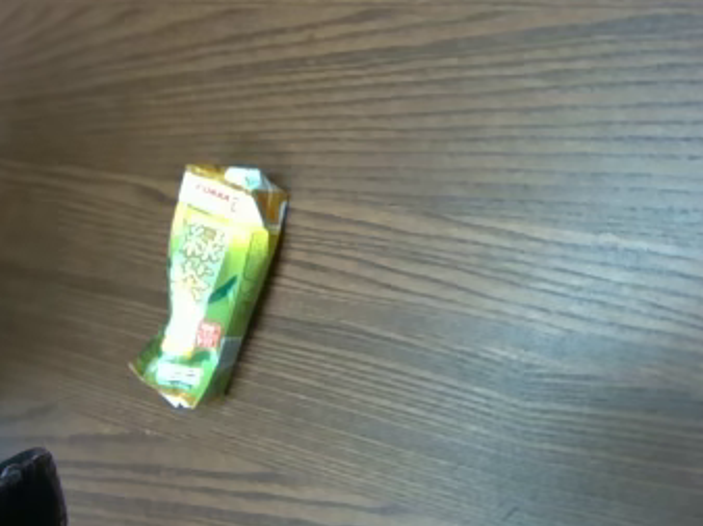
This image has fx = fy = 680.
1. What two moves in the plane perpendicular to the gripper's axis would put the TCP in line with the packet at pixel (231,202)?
Left: 8.9 cm; down: 7.0 cm.
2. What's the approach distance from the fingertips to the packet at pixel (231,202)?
28.7 cm.
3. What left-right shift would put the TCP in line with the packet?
Left: 8.9 cm.
